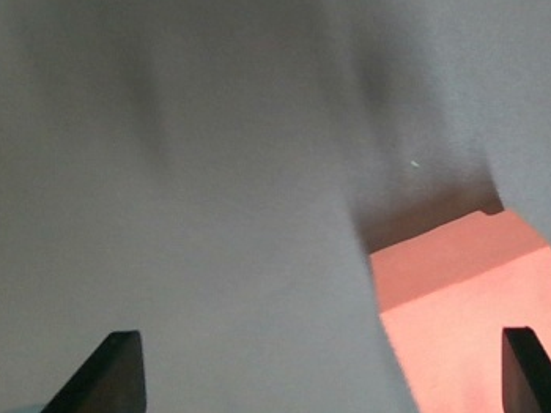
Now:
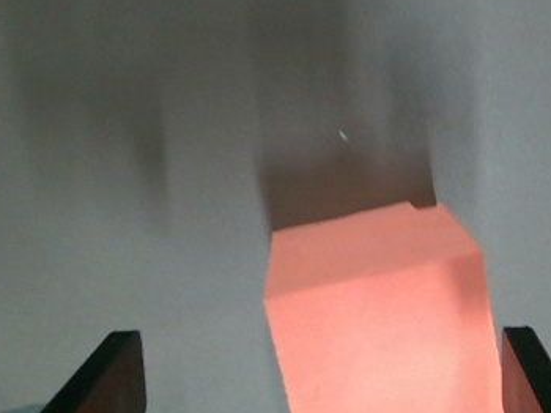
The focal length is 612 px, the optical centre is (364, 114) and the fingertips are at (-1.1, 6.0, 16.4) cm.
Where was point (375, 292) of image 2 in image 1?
[468, 294]
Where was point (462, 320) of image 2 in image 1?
[545, 310]
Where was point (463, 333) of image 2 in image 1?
[548, 321]
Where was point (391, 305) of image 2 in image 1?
[484, 303]
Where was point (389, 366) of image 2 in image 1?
[490, 353]
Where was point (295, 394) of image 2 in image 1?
[417, 386]
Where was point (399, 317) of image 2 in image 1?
[492, 313]
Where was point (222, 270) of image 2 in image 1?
[333, 292]
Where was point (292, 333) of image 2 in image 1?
[406, 337]
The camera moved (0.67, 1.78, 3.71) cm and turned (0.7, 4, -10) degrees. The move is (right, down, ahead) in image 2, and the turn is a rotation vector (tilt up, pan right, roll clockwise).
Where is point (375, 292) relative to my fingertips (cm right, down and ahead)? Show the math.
In image 1: (468, 294)
Lens distortion: small
Without the rotation = (468, 294) rotated by (-0.7, -4, 10) degrees = (392, 312)
Parallax in y = 312 − 292 = 20 px
Pixels from centre = 312 − 114 = 198 px
Depth = (focal length × move down − pixels from centre × move ahead) / parallax = (612 × 1.78 − 198 × 3.71) / 20 = (1089.36 − 734.58) / 20 = 354.78 / 20 = 17.7 cm
Right of the camera = (x − centre x) × depth / focal length = (375 − 364) × 17.7 / 612 = 0.3 cm
Down from the camera = (y − centre y) × depth / focal length = (292 − 114) × 17.7 / 612 = 5.1 cm
From the fingertips = (right, down, depth) − fingertips = (0.3, 5.1, 17.7) − (-1.1, 6.0, 16.4) = (1.4, -0.9, 1.3) cm
Between the fingers? maybe
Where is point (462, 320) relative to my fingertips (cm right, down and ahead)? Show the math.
In image 1: (545, 310)
Lens distortion: small, but there's too little parallax to triangulate reliably
Estimated depth ≈ 17.6 cm
Right of the camera = (x − centre x) × depth / focal length = (462 − 364) × 17.6 / 612 = 2.8 cm
Down from the camera = (y − centre y) × depth / focal length = (320 − 114) × 17.6 / 612 = 5.9 cm
From the fingertips = (right, down, depth) − fingertips = (2.8, 5.9, 17.6) − (-1.1, 6.0, 16.4) = (3.9, -0.1, 1.2) cm
Between the fingers? maybe
